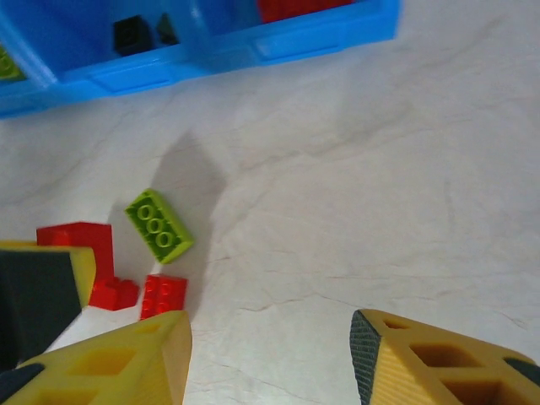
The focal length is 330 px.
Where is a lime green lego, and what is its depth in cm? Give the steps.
Position in the image: (162, 229)
Endpoints: (136, 199), (180, 254)
Size in pixels = sqrt((180 - 136)**2 + (254 - 199)**2) = 70 px
Physical size ~ 6.7 cm
Distance = focal length * physical size / size in pixels = 330 * 6.7 / 70 = 31.6 cm
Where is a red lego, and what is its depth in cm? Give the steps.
Position in the image: (164, 290)
Endpoints: (143, 296), (183, 302)
Size in pixels = sqrt((183 - 143)**2 + (302 - 296)**2) = 40 px
Physical size ~ 3.5 cm
Distance = focal length * physical size / size in pixels = 330 * 3.5 / 40 = 28.9 cm
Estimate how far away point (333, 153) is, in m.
0.283
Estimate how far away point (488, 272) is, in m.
0.241
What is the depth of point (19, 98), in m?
0.322
